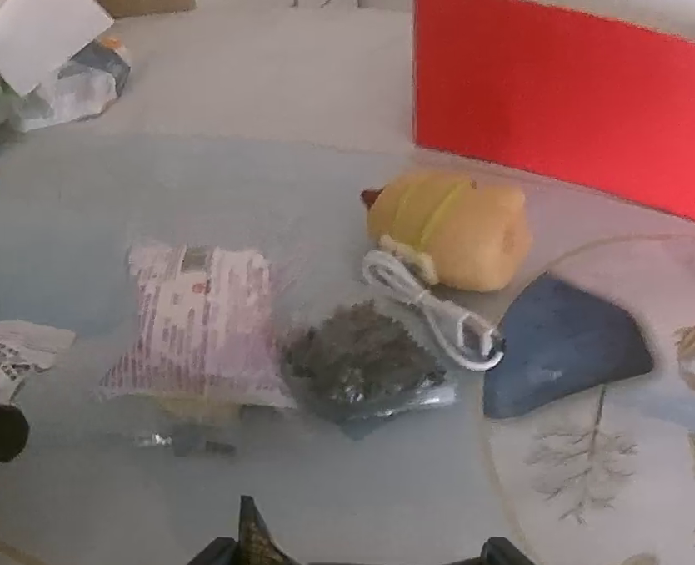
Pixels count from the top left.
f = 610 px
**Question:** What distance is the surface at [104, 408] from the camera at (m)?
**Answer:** approximately 0.249 m

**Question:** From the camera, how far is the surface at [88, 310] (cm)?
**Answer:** approximately 30.2 cm

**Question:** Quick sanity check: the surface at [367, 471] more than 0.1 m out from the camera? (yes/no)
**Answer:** yes

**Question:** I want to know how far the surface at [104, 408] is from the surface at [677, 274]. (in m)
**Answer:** approximately 0.287 m

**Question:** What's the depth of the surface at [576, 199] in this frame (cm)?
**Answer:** approximately 34.2 cm

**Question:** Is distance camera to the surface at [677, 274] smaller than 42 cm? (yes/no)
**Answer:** yes

